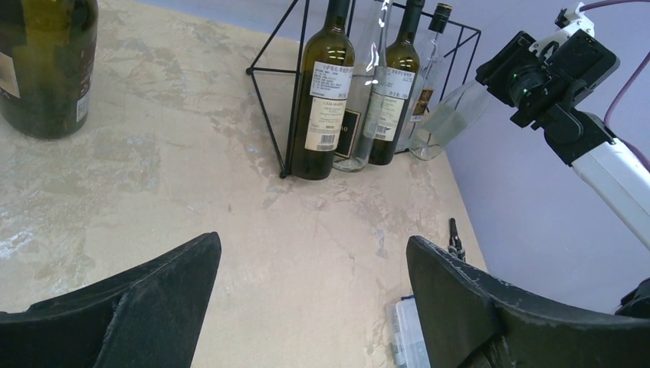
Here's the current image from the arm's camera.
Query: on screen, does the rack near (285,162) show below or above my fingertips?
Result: The rack near (285,162) appears above the fingertips in the camera image.
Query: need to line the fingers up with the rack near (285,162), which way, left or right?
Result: Hmm, left.
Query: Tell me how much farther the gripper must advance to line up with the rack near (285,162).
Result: Around 11.5in to go.
